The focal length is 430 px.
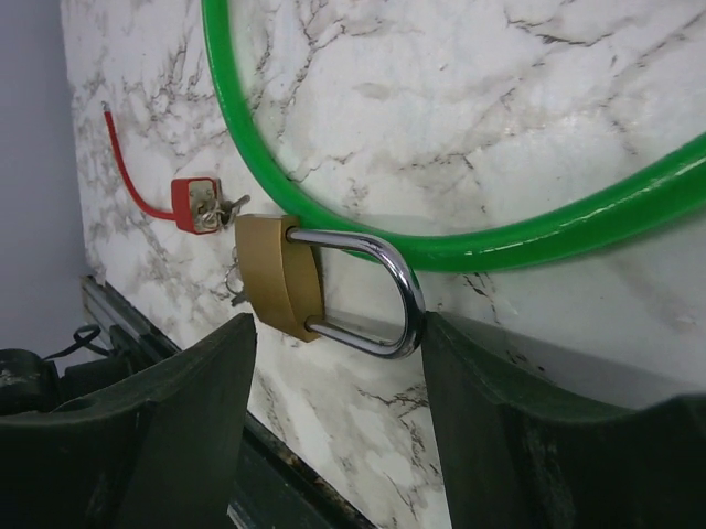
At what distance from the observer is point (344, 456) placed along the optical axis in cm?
20.2

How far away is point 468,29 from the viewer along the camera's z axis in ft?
0.418

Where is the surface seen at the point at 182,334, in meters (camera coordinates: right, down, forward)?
(-0.140, 0.055, 0.348)

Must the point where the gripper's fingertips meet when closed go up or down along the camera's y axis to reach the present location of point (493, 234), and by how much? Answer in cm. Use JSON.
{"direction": "up", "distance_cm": 2.9}

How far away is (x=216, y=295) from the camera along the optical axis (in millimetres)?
288

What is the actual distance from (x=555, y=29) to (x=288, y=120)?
124 millimetres

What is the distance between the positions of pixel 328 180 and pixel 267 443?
17.2 centimetres

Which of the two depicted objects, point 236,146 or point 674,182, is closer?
point 674,182

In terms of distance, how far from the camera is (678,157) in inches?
3.42

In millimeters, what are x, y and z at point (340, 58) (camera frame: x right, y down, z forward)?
(-6, -82, 170)

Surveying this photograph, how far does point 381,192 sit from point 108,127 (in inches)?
14.76

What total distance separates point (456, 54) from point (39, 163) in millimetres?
661

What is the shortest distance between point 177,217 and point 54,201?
1.542 feet

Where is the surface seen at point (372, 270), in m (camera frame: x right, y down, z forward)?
(0.006, 0.001, 0.172)

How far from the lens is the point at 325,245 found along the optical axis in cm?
16.3

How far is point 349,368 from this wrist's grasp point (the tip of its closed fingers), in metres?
0.049

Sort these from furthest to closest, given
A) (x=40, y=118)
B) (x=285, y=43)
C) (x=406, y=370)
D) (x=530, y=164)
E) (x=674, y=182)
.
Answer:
(x=40, y=118) > (x=285, y=43) > (x=406, y=370) > (x=530, y=164) > (x=674, y=182)

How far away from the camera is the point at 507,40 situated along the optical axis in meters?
0.119

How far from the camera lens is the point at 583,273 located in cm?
11.2

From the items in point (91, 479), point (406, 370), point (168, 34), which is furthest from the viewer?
point (168, 34)

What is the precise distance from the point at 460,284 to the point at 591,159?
53mm

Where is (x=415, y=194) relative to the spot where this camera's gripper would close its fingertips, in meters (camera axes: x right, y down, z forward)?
(0.027, -0.045, 0.001)

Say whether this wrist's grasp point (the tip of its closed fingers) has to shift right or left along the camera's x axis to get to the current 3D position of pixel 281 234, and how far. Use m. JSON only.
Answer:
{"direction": "left", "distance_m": 0.025}

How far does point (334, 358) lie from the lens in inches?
7.79

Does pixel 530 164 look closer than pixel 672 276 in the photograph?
No

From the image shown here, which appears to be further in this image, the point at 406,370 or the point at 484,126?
the point at 406,370

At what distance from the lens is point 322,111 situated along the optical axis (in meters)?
0.182
